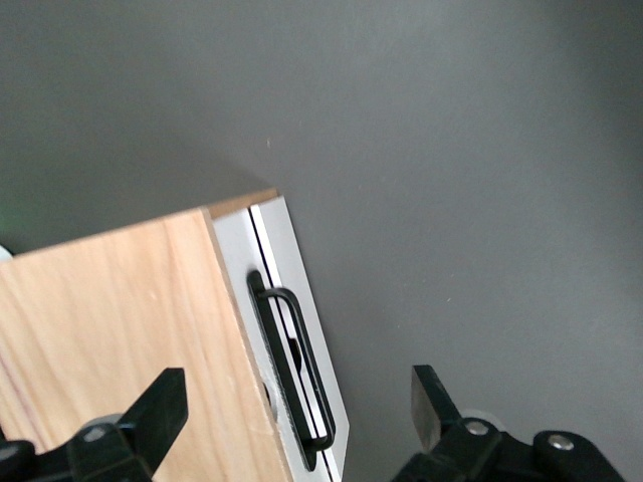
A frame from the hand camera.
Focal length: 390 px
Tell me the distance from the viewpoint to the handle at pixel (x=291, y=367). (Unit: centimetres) Around 38.5 cm.
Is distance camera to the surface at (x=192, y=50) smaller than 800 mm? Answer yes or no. Yes.
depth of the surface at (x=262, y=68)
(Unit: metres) Around 0.460 m.
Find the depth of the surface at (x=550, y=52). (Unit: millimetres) Around 412 mm.
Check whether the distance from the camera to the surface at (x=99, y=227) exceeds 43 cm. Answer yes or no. Yes.
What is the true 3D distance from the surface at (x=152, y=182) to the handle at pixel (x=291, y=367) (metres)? Around 0.309 m.
